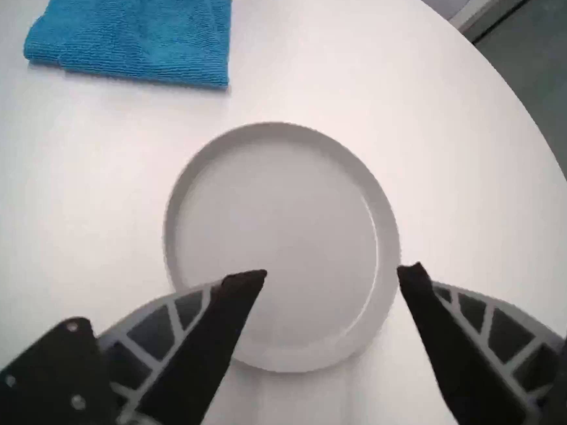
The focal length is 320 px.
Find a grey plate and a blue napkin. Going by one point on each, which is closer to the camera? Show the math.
Grey plate: at (275, 197), depth ≈ 25.3 cm
Blue napkin: at (118, 22), depth ≈ 20.8 cm
Compare the depths: 20.8 < 25.3
Answer: blue napkin
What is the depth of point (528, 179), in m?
0.477
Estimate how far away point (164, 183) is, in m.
0.216
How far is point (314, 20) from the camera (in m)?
0.359
